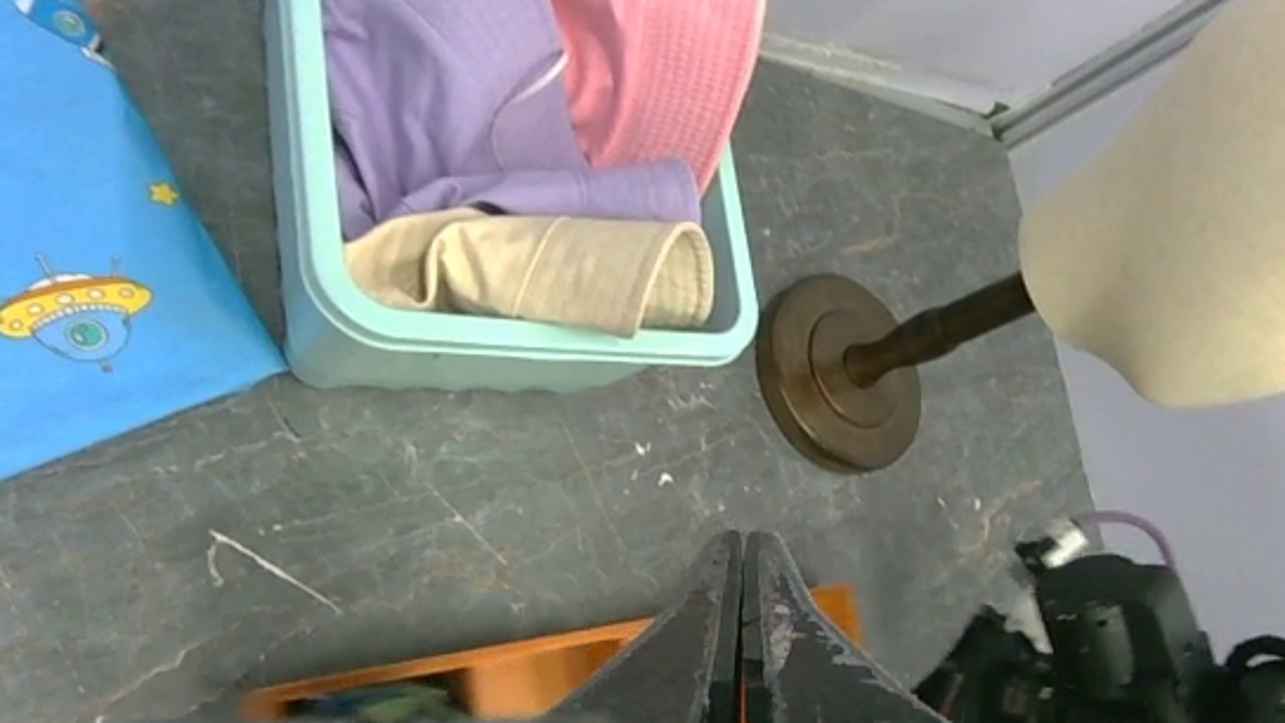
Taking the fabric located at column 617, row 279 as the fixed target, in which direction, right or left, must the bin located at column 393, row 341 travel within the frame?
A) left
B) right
B) right
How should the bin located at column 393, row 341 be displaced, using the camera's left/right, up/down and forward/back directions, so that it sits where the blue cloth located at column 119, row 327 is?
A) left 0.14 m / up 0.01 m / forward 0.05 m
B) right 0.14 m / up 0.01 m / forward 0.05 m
A) left 0.14 m / up 0.01 m / forward 0.05 m
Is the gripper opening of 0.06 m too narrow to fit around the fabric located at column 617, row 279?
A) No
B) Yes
A) No
